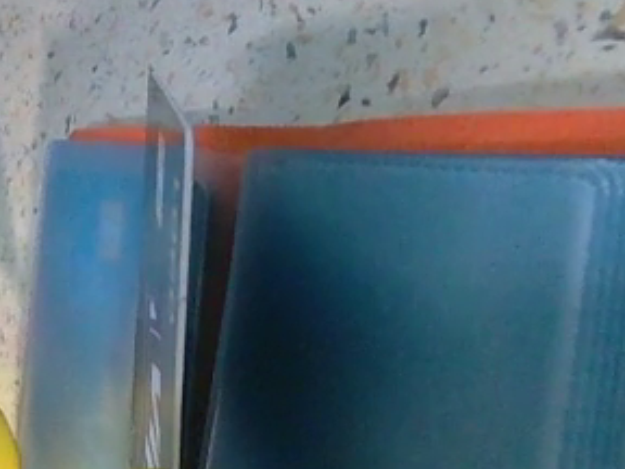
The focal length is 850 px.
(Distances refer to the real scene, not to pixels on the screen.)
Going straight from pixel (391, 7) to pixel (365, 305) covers 1.8 in.
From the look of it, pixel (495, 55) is 4.3 in from the camera.
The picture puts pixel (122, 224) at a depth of 5.4 in.
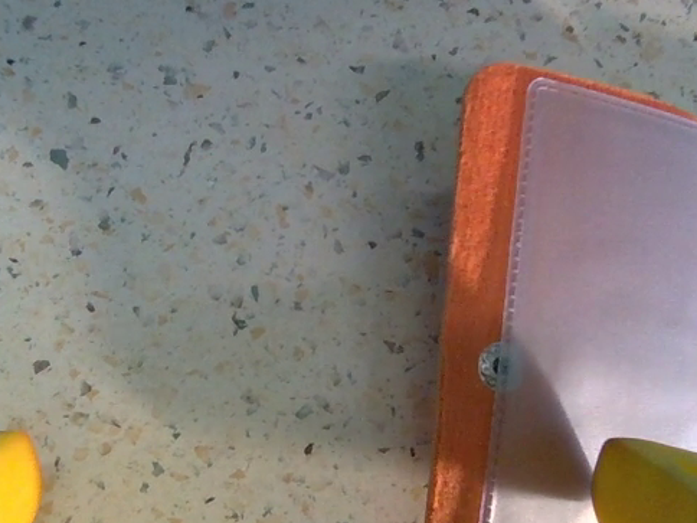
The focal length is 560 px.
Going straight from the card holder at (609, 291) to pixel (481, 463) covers 1.4 in.
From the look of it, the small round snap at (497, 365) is 3.6 in from the camera.
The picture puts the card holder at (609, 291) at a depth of 3.9 in.
